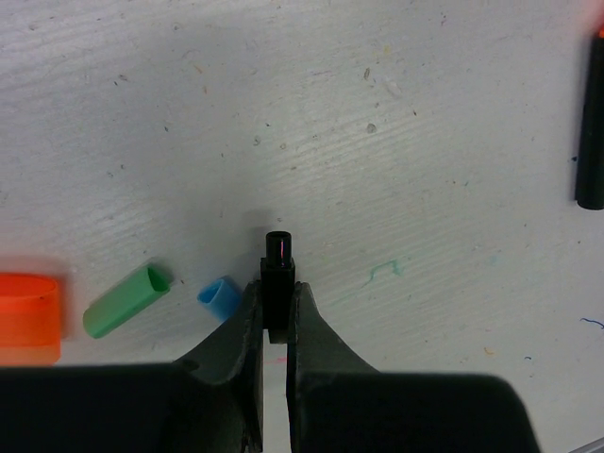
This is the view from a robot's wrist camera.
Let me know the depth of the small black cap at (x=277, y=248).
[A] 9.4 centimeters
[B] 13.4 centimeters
B

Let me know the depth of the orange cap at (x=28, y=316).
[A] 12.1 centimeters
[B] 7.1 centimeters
A

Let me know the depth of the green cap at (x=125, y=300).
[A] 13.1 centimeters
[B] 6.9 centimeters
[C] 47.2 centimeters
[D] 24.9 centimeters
A

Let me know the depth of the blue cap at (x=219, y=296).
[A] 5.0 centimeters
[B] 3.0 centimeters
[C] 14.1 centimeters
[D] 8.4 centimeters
C

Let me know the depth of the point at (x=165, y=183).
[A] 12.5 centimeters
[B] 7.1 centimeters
A

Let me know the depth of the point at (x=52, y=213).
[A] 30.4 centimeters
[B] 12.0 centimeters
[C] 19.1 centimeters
B

